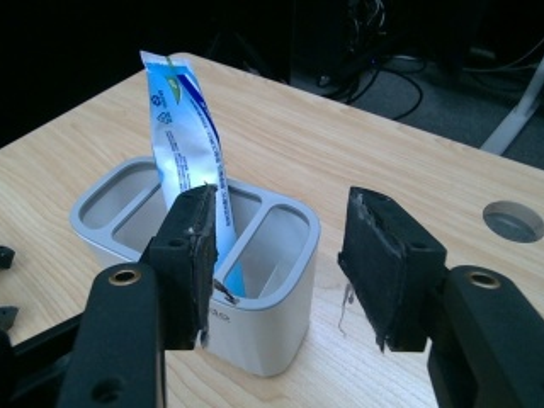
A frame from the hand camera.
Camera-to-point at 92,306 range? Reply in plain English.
Measured from the camera, the point at 92,306 is 2.3 inches away.
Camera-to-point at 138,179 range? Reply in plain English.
The camera sees the point at 138,179 at a depth of 10.1 inches.
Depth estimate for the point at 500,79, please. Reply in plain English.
The distance between the lens and the point at 500,79 is 67.0 inches.
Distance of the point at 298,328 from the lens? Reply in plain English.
As far as I can tell, the point at 298,328 is 9.4 inches from the camera.
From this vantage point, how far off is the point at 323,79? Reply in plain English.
The point at 323,79 is at a depth of 64.0 inches.
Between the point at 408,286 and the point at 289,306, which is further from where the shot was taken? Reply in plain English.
Looking at the point at 289,306 and the point at 408,286, the one further back is the point at 289,306.
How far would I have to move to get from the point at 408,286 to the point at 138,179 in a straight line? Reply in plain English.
The straight-line distance between the point at 408,286 and the point at 138,179 is 8.7 inches.
